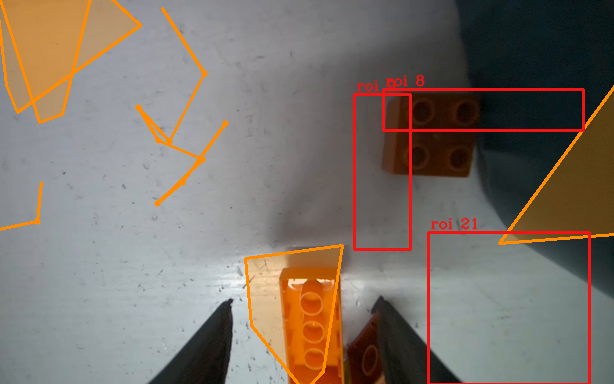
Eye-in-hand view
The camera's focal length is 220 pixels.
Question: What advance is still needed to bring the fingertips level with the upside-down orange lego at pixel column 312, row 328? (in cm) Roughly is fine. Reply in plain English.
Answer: 1 cm forward.

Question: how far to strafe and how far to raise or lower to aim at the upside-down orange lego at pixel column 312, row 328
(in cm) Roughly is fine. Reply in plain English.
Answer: Translate 0 cm right and 3 cm down.

